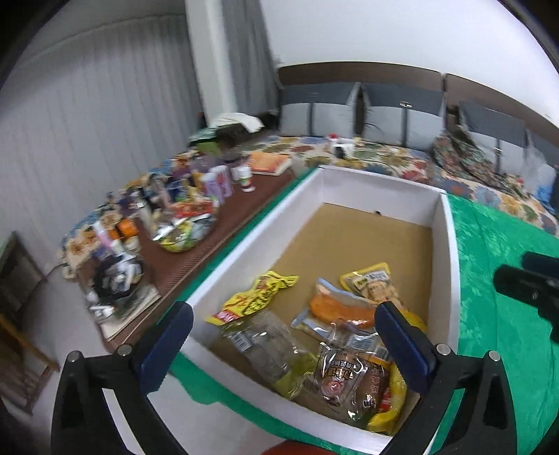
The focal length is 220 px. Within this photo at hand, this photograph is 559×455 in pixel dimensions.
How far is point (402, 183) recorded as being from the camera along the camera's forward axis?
1.337 ft

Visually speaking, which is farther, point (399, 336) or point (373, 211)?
point (373, 211)

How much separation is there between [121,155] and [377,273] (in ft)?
8.942

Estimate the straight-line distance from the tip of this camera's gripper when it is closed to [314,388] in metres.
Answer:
0.172

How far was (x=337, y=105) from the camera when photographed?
1.176m

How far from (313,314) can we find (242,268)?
126mm

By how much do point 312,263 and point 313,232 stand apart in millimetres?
88

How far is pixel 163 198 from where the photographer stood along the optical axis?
28.86 inches

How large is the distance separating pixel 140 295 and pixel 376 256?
547 millimetres

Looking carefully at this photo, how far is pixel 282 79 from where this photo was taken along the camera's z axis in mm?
1367

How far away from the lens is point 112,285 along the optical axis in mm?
429

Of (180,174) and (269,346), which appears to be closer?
(269,346)

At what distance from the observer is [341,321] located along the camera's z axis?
0.895 feet

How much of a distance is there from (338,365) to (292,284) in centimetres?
15.8

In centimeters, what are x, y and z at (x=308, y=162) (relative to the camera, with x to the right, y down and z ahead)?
(13.1, -39.0, 101.5)

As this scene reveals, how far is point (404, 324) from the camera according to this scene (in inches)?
3.22

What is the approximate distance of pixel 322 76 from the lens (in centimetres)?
121.6

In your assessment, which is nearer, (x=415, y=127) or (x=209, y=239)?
(x=209, y=239)

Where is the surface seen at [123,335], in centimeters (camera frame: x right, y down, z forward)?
(-38.1, 22.5, 37.7)

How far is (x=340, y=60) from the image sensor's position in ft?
3.611

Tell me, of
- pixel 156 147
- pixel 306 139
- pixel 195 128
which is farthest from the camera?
pixel 195 128

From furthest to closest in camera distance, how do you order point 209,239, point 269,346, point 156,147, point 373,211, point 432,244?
point 156,147
point 209,239
point 373,211
point 432,244
point 269,346

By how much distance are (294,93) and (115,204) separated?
1355 millimetres

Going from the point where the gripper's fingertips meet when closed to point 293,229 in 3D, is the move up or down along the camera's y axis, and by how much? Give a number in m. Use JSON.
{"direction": "up", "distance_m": 0.058}

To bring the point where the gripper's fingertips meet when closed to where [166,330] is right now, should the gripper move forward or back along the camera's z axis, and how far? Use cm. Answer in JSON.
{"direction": "back", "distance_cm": 5.4}

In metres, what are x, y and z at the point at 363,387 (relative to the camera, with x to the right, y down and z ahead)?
(0.101, 0.182, 0.210)

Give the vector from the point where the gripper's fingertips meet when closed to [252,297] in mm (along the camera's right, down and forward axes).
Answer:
(-43, 46, 171)
